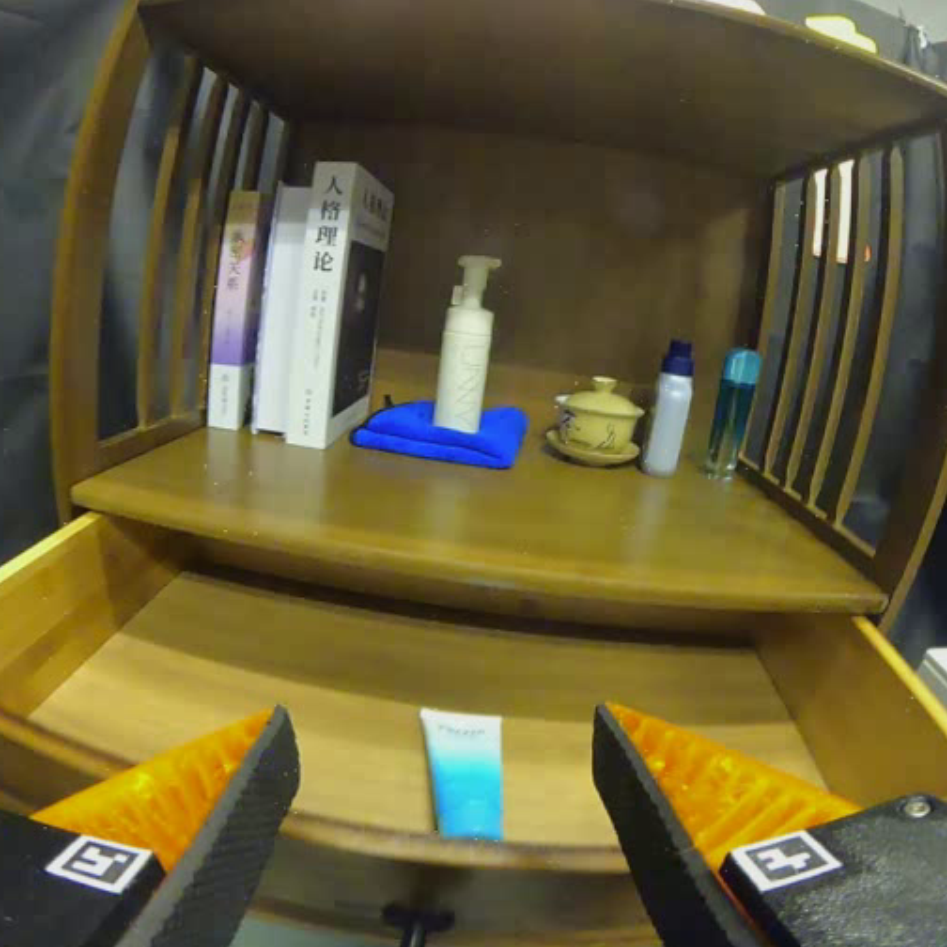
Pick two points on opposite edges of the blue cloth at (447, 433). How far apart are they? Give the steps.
Physical size ≈ 14.2 cm
Opposite edges: (360, 428), (523, 439)
Size in the image = √((523 - 360)² + (439 - 428)²) = 163 px
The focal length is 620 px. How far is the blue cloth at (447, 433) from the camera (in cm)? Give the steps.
Depth = focal length · physical size / size in the image = 620 · 14.2 / 163 = 54.0 cm
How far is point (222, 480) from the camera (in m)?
0.40
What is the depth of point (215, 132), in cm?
41.0
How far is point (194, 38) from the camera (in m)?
0.32
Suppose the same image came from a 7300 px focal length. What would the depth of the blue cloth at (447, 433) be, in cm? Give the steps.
Depth = focal length · physical size / size in the image = 7300 · 14.2 / 163 = 636.0 cm
